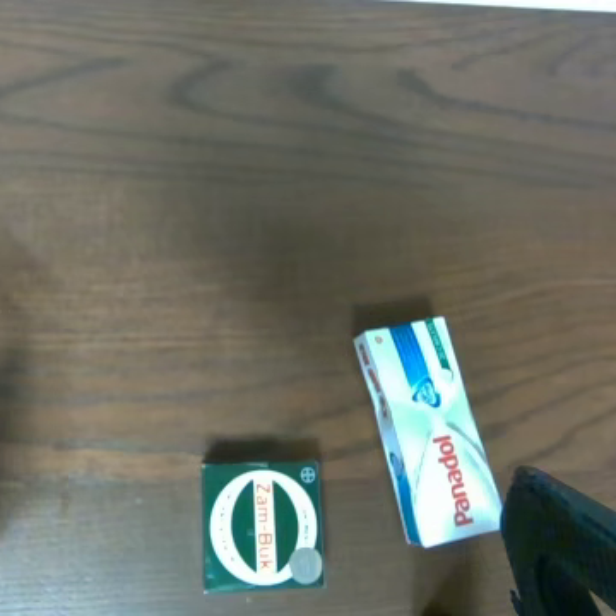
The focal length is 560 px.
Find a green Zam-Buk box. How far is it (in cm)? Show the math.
Position in the image: (260, 495)
Endpoints: (204, 528), (320, 524)
Span in the image = sqrt((320 - 204)^2 + (528 - 524)^2) = 116 px
True span ≈ 6.1 cm
Depth = focal length * true span / span in the image = 560 * 6.1 / 116 = 29.4 cm
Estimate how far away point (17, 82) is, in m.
0.372
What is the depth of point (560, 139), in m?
0.403
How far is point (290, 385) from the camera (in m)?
0.334
